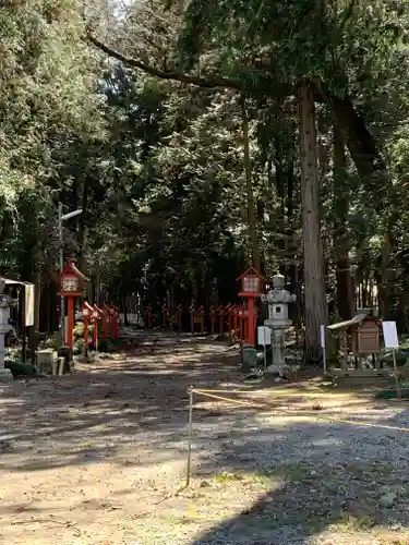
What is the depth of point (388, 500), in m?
5.08
